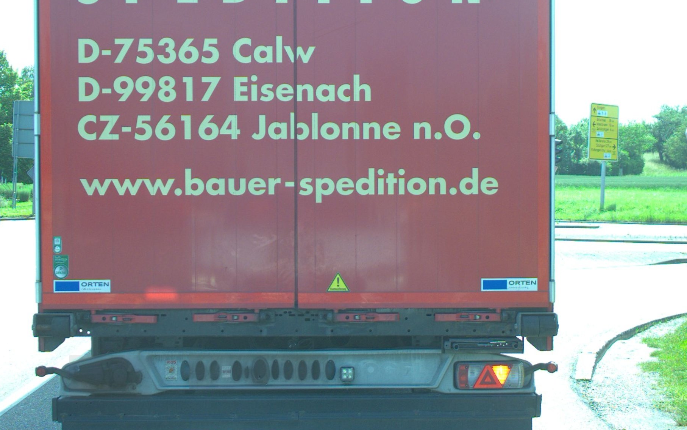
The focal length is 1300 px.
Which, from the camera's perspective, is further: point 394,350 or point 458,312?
point 394,350

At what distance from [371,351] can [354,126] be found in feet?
8.03

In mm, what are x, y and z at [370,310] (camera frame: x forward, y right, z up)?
(6324, 132, -463)

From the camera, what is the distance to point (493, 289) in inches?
260

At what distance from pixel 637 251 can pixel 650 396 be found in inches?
880

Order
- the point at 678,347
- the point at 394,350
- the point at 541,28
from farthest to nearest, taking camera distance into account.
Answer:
the point at 678,347 → the point at 394,350 → the point at 541,28

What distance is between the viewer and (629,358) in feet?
40.1

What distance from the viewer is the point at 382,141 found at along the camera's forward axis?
6509mm

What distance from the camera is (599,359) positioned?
11.3 m

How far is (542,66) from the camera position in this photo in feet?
20.3

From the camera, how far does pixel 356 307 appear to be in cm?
630

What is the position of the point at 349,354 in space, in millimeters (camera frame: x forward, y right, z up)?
(8457, 39, -901)

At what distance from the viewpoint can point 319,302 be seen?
630cm

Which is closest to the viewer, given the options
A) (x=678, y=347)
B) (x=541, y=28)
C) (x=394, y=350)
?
(x=541, y=28)

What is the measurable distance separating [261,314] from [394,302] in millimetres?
672

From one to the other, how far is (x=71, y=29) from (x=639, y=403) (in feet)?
18.2

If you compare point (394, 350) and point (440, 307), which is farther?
point (394, 350)

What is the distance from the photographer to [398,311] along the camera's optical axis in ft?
20.8

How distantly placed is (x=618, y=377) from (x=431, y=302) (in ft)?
17.2

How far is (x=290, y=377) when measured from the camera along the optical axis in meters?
6.54

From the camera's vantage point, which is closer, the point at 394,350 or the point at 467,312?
the point at 467,312

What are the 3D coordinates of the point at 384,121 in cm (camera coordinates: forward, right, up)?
(634, 20, 45)

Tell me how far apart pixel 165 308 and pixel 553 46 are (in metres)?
2.27
